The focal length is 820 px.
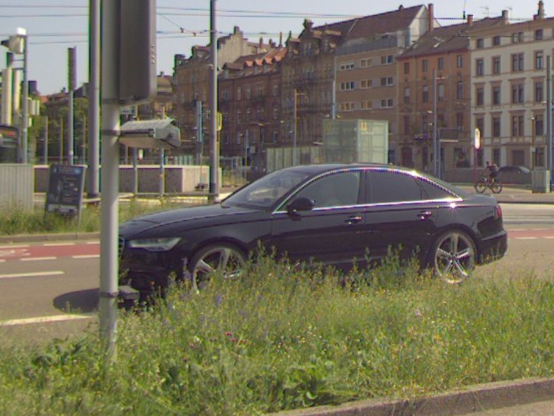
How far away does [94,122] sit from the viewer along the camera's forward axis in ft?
17.7

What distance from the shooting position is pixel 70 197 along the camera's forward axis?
53.6 feet

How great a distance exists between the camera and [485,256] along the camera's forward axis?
8.16 m

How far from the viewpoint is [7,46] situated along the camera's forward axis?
22049 mm

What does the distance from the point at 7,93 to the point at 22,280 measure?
13011 millimetres

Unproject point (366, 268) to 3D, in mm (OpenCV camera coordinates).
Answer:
(834, 528, 7587)

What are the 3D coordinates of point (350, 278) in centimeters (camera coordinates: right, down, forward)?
(69, 61, 755)

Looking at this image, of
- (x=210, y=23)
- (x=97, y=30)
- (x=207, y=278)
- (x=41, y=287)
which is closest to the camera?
(x=97, y=30)

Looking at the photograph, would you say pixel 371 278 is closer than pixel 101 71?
No

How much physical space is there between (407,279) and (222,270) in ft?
5.48

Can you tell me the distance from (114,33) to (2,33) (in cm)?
1765

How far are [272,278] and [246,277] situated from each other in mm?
266

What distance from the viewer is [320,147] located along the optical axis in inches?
2179

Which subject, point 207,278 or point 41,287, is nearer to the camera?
point 207,278

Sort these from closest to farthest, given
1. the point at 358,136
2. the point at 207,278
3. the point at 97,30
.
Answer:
the point at 97,30 → the point at 207,278 → the point at 358,136

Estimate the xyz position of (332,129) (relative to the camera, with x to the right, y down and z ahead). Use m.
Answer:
(3.71, -5.00, 54.39)

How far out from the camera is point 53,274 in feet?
34.9

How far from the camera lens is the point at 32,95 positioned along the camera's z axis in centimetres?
2230

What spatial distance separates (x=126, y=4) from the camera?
5.35 meters

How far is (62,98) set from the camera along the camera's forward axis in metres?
16.4

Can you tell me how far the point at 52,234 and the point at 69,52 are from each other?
132 inches

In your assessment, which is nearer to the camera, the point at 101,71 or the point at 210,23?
the point at 101,71

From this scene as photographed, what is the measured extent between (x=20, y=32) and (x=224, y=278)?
16788 millimetres
